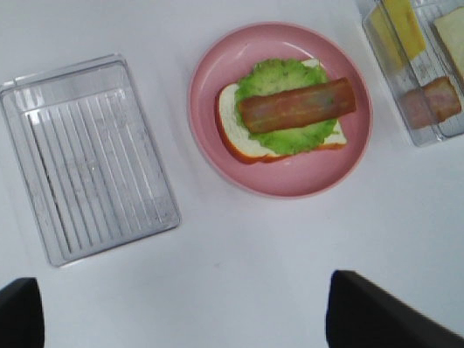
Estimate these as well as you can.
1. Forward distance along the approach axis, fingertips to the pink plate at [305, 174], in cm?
Around 36.0 centimetres forward.
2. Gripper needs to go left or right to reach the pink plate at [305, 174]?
Right.
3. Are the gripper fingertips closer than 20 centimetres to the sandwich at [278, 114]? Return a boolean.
false
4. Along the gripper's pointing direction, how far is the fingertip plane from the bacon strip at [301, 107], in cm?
Around 36.7 centimetres to go.
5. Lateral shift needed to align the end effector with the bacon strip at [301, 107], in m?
Roughly 0.134 metres to the right.
